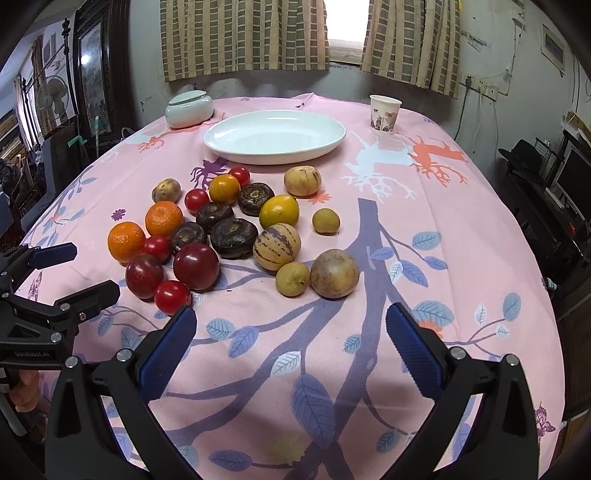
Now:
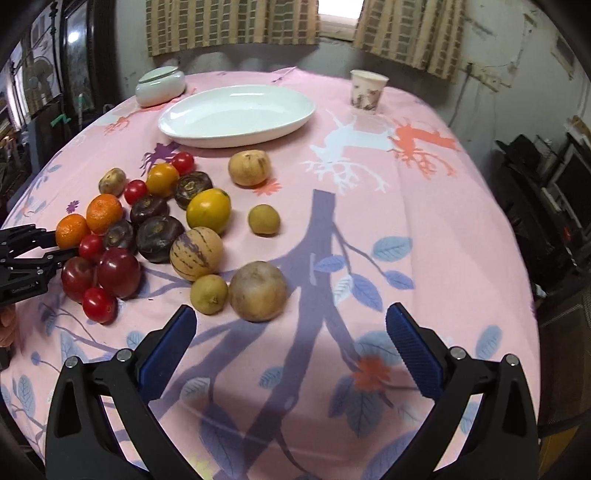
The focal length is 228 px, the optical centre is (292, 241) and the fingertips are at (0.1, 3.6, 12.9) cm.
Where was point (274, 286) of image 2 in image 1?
[353, 265]
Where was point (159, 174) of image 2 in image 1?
[222, 183]
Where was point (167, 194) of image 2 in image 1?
[230, 201]
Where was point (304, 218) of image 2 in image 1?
[355, 220]
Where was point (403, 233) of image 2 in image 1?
[433, 229]
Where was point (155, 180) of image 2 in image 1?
[220, 188]
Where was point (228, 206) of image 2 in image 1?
[297, 209]
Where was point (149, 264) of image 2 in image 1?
[224, 260]
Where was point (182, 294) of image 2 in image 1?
[263, 282]
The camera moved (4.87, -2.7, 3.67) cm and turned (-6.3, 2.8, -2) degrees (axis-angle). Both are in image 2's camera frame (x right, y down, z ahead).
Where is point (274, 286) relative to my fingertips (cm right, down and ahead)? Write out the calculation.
Match in image 1: (353, 265)
Lens distortion: small
Without the rotation = (353, 265) rotated by (6.3, -2.8, 2) degrees = (340, 242)
Disparity in x = 340 - 274 = 66 px
Pixels from centre = 340 - 292 = 48 px
Depth = (focal length * move right - pixels from centre * move ahead) / disparity = (228 * 4.87 - 48 * 3.67) / 66 = (1110.36 - 176.16) / 66 = 934.2 / 66 = 14.2 cm
Right of the camera = (x - centre x) * depth / focal length = (274 - 292) * 14.2 / 228 = -1.1 cm
Down from the camera = (y - centre y) * depth / focal length = (286 - 241) * 14.2 / 228 = 2.8 cm
From the fingertips = (right, down, depth) - fingertips = (-1.1, 2.8, 14.2) - (0.1, 3.6, 12.9) = (-1.2, -0.8, 1.3) cm
Would closing now pinch that exact spot? maybe
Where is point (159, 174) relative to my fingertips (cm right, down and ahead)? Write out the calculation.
Match in image 1: (222, 183)
Lens distortion: too large to triangulate
Depth: about 19.6 cm
Right of the camera: about -13.6 cm
Down from the camera: about -6.8 cm
From the fingertips = (right, down, depth) - fingertips = (-13.6, -6.8, 19.6) - (0.1, 3.6, 12.9) = (-13.7, -10.4, 6.7) cm
Would closing now pinch that exact spot? no
